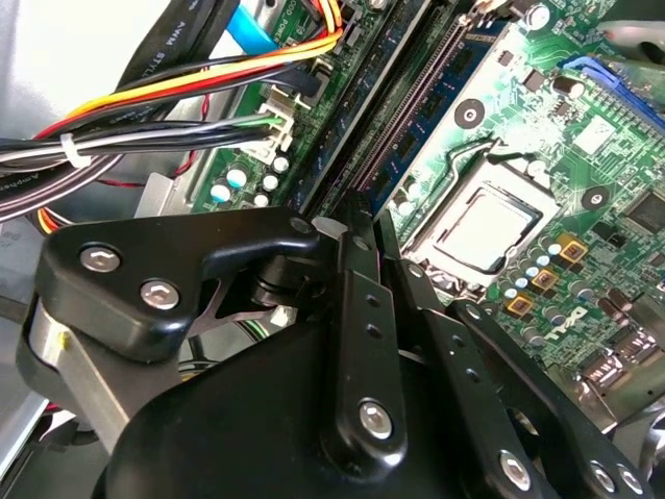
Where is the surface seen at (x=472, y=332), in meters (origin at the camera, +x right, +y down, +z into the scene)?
(0.040, 0.024, 0.118)

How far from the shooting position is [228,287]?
102 mm

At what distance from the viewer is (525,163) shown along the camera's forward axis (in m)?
0.17

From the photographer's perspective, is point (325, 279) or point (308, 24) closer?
point (325, 279)

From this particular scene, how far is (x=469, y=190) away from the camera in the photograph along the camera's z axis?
0.572 feet

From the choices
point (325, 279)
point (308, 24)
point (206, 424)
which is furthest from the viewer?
point (308, 24)

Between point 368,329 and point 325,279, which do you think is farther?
point 325,279

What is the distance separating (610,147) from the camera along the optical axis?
17.2cm

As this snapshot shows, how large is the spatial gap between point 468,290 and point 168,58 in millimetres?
163

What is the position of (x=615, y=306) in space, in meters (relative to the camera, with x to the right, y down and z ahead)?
(0.149, 0.030, 0.215)

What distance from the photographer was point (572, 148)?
0.17 meters

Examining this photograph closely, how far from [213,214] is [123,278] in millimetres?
33

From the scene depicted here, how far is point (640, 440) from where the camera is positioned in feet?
0.61

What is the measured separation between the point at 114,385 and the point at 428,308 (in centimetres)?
7.7

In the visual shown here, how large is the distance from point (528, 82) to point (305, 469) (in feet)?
0.51

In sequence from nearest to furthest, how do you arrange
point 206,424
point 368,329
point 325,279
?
1. point 206,424
2. point 368,329
3. point 325,279

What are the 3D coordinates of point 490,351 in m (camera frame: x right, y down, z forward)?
(0.043, 0.028, 0.112)

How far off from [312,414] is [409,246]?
0.418ft

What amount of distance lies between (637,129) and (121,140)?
7.57 inches

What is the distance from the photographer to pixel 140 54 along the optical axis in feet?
0.33

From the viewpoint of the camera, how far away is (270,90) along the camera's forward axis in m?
0.15

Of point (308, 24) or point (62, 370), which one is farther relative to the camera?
point (308, 24)

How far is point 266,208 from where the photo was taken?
0.380ft
